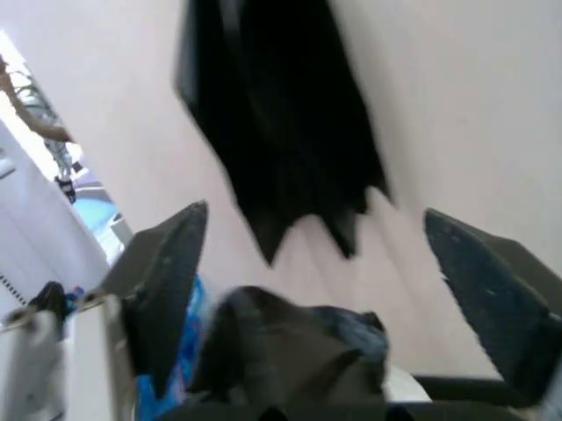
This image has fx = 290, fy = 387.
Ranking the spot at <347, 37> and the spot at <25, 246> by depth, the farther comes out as the spot at <25, 246>.
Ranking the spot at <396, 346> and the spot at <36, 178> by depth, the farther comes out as the spot at <36, 178>.
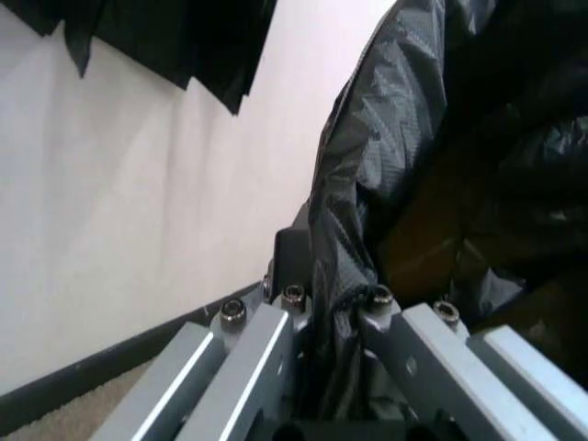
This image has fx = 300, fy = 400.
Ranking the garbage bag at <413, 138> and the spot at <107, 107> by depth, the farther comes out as the spot at <107, 107>.
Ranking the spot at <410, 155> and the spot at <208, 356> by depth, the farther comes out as the spot at <410, 155>.
